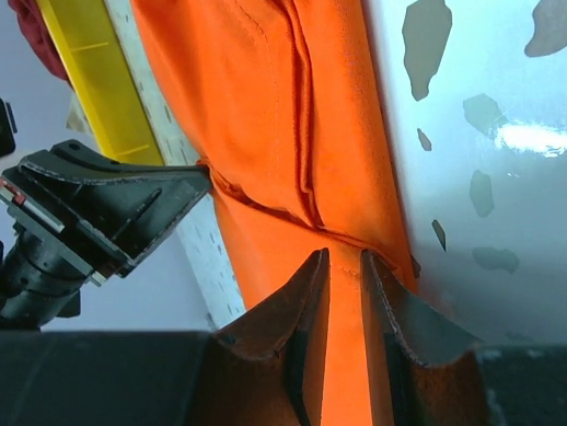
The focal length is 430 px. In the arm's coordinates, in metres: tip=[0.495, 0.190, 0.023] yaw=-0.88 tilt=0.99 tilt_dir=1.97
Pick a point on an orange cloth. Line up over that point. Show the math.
Orange cloth: at (251, 23)
Where the gripper would land: (352, 253)
Offset right in the image ≈ -0.049 m
Offset up in the image ≈ 0.068 m
Image right, in the arm's axes = (cos(yaw), sin(yaw)) = (cos(-0.88), sin(-0.88)) = (0.637, -0.771)
Image up, in the arm's axes = (-sin(yaw), cos(yaw)) = (0.771, 0.637)
Move = offset right · image right + offset up · image up = -0.049 · (0.637, -0.771) + 0.068 · (0.771, 0.637) = (0.021, 0.081) m
Target = tip + move = (0.495, 0.190) + (0.021, 0.081) = (0.516, 0.271) m
Distance to move = √(0.021² + 0.081²) = 0.084 m
Lined up to begin with (within 0.02 m)? 0.084 ≥ 0.02, so no
